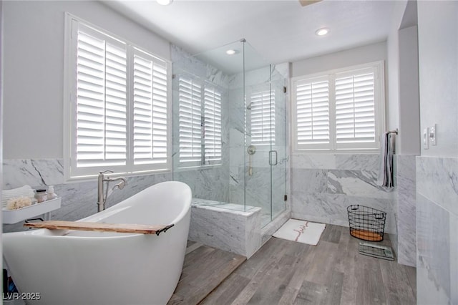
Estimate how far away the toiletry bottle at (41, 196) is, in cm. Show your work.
Edges: (41, 189), (41, 202)
Physical size: about 9.2 cm
Apparent size = 202 - 189 = 13 px
Focal length: about 210 px
Depth = focal length * physical size / apparent size = 210 * 9.2 / 13 = 148.6 cm
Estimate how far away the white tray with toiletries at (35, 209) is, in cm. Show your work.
Edges: (2, 217), (60, 205)
Physical size: about 37.3 cm
Apparent size = sqrt((60 - 2)^2 + (217 - 205)^2) = 59 px
Depth = focal length * physical size / apparent size = 210 * 37.3 / 59 = 132.8 cm
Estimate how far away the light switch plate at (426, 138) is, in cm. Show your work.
Edges: (425, 127), (425, 149)
Physical size: about 11.9 cm
Apparent size = 149 - 127 = 22 px
Depth = focal length * physical size / apparent size = 210 * 11.9 / 22 = 113.6 cm
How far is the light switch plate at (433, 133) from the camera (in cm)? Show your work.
Edges: (433, 124), (433, 146)
Physical size: about 10.7 cm
Apparent size = 146 - 124 = 22 px
Depth = focal length * physical size / apparent size = 210 * 10.7 / 22 = 102.1 cm
